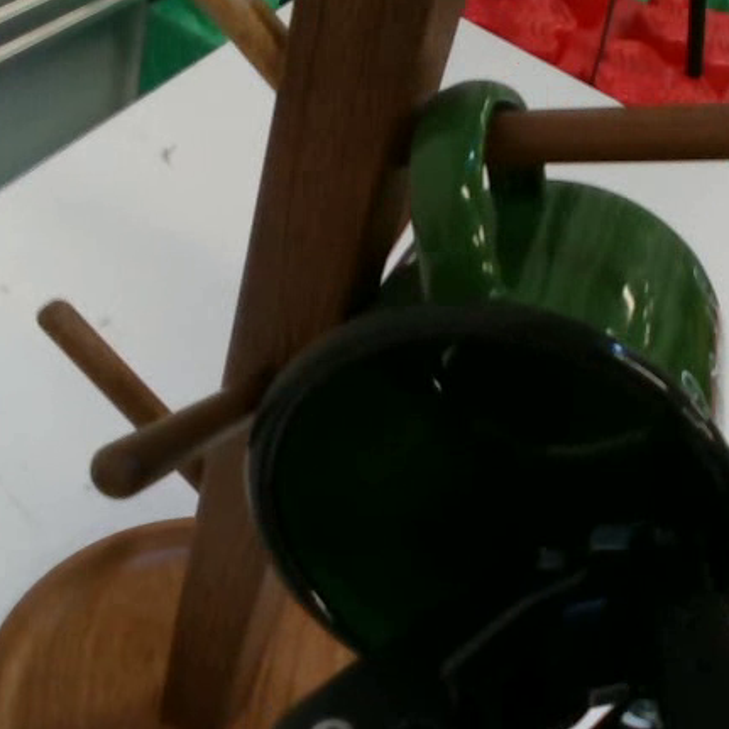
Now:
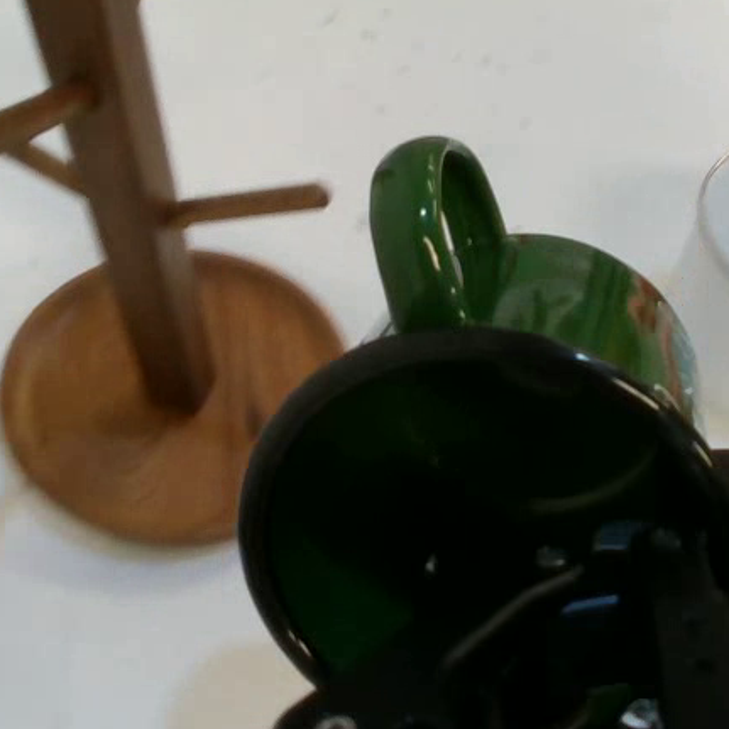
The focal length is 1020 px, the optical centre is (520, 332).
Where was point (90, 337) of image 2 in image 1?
[121, 607]
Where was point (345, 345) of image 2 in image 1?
hidden
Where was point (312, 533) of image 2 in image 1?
moved
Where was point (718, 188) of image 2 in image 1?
out of view
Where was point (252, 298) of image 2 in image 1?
hidden
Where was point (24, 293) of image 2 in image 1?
[62, 522]
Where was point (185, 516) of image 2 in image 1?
out of view
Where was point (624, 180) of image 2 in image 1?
out of view
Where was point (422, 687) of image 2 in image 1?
on the gripper
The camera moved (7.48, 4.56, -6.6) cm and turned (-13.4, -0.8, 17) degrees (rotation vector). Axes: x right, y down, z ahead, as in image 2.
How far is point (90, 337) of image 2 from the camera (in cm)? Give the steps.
Match in image 1: (121, 607)
Lens distortion: small
Without the rotation = (121, 607) rotated by (13.4, 0.8, -17) degrees = (214, 461)
Shift in x = 214 - 90 = 124 px
Pixels from centre = 214 - 520 = -306 px
Depth = (focal length · move right - pixels from centre · move ahead) / shift = (1020 · 7.48 - (-306) · (-6.6)) / 124 = (7629.6 - 2019.6) / 124 = 5610 / 124 = 45.2 cm
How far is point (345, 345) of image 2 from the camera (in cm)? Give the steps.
Match in image 1: hidden, so can't triangulate
Depth ≈ 48.0 cm
